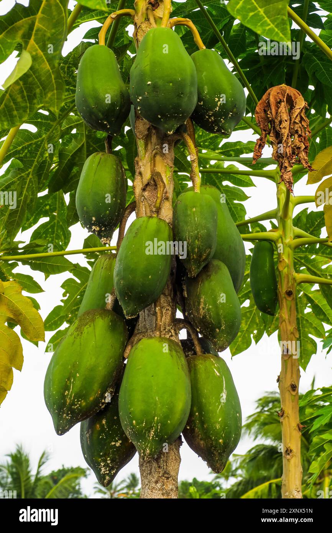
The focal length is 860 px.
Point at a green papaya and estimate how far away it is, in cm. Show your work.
Position in the image: (84, 367)
Edges: (56, 433), (110, 311)
Apparent size = √((110 - 56)² + (433 - 311)²) = 133 px
Physical size ≈ 20.6 cm
Distance from the camera = focal length × physical size / apparent size = 860 × 20.6 / 133 = 133.2 cm
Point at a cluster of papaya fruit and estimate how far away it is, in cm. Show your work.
Position in the image: (143, 274)
Edges: (143, 456), (162, 27)
Apparent size = √((162 - 143)² + (456 - 27)²) = 429 px
Physical size ≈ 67.2 cm
Distance from the camera = focal length × physical size / apparent size = 860 × 67.2 / 429 = 134.7 cm
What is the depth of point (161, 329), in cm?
134.2
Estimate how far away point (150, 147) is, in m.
1.425
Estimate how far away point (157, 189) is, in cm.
140.6
